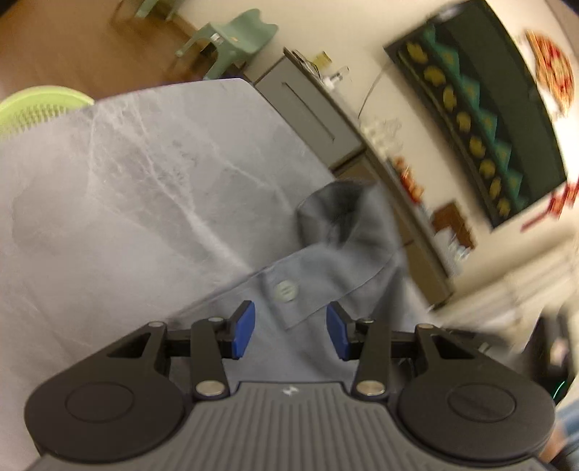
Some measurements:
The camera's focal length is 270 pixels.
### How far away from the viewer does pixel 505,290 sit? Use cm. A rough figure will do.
150 cm.

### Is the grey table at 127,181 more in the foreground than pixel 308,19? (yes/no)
Yes.

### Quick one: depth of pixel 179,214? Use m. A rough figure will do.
0.19 m.

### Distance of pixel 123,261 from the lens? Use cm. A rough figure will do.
14 cm.

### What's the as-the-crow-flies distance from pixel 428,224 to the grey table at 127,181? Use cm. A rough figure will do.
164 cm.

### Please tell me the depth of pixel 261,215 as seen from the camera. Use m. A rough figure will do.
0.26 m.

